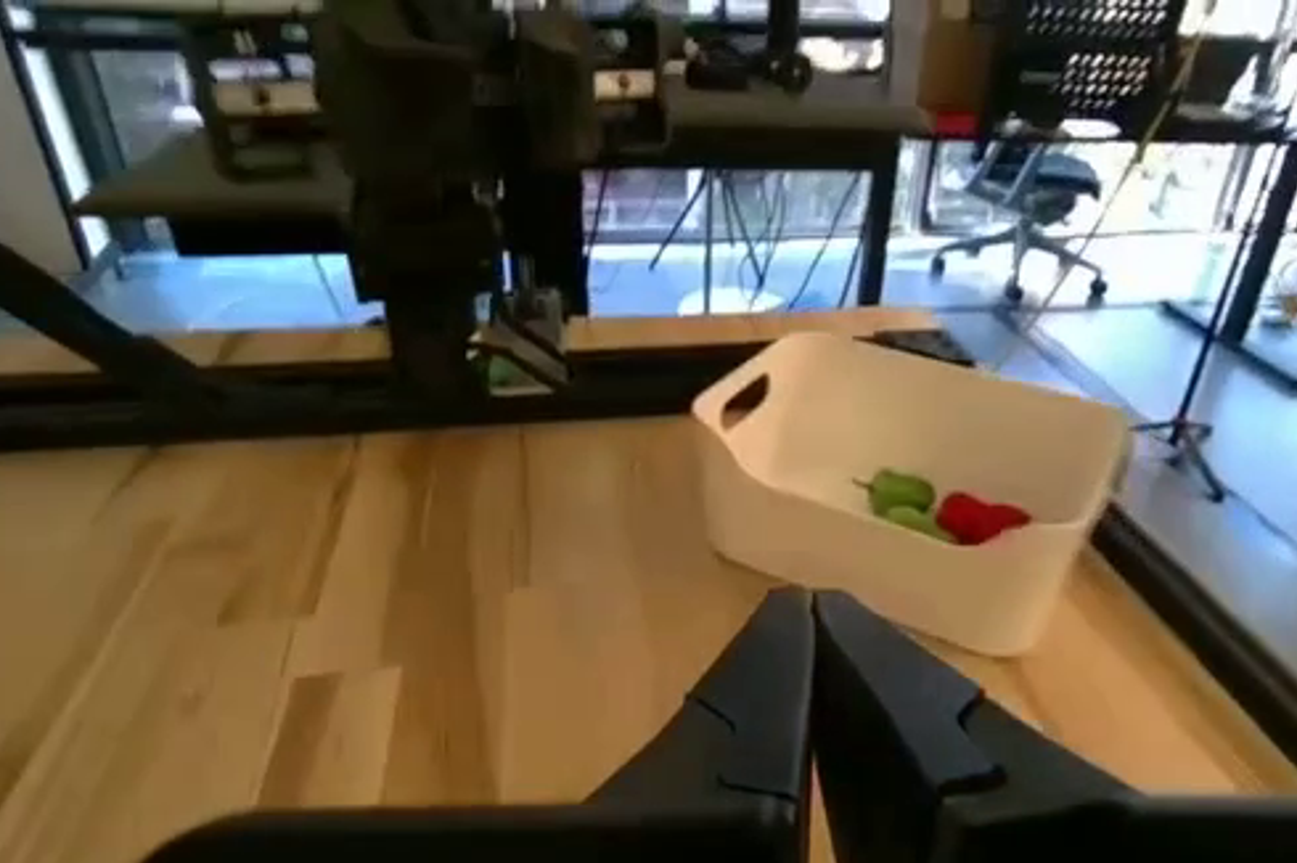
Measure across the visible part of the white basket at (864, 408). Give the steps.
Real size ≈ 18.2 cm
Edge pixels: (699, 439), (1083, 539)
Size in the image = √((1083 − 699)² + (539 − 439)²) = 397 px
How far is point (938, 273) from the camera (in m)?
3.492
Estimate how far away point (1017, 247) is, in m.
3.361
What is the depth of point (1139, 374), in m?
2.769
